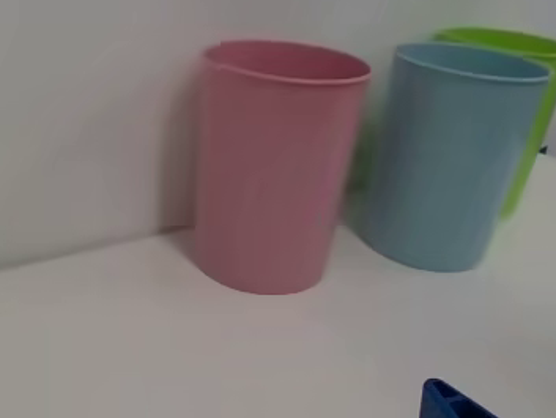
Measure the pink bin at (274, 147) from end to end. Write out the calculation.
Physical span ≈ 26.5 cm
Edges: (271, 292), (288, 43)
Span in the image = √((288 − 271)² + (292 − 43)²) = 250 px
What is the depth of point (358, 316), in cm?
60.3
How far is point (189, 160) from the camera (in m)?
0.701
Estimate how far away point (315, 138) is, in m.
0.554
